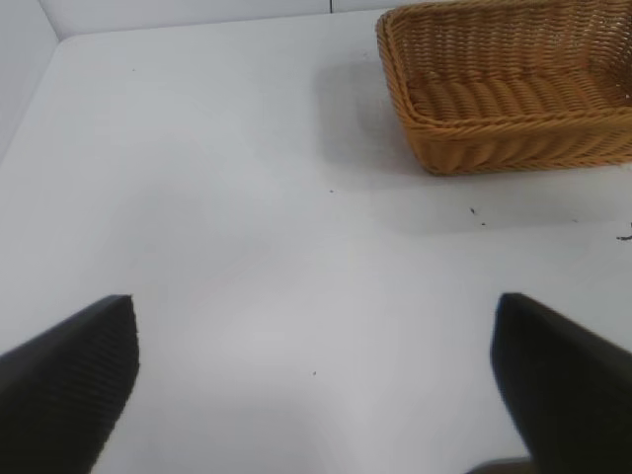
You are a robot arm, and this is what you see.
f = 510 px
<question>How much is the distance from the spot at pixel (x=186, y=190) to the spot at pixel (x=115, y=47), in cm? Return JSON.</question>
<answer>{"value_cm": 25.2}</answer>
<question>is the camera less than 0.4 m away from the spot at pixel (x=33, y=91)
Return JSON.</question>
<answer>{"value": false}</answer>
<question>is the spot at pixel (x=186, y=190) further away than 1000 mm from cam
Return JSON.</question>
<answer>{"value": false}</answer>
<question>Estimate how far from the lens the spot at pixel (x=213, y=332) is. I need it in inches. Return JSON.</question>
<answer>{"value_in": 14.1}</answer>
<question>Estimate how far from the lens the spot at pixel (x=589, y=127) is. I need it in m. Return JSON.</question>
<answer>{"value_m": 0.373}</answer>
